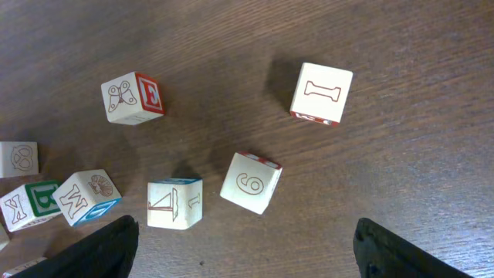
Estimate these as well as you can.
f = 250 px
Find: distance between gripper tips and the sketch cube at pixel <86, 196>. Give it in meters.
0.150 m
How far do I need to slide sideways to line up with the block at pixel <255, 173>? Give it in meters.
right by 0.006 m
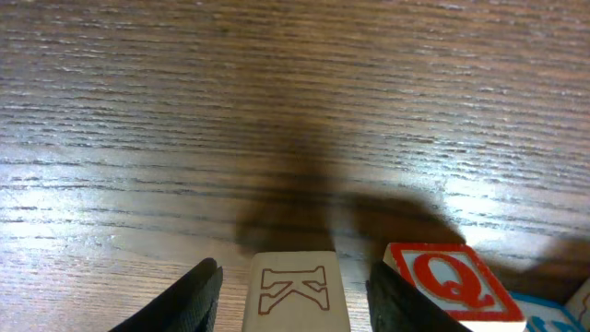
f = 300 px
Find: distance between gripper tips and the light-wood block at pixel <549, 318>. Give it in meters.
0.098 m
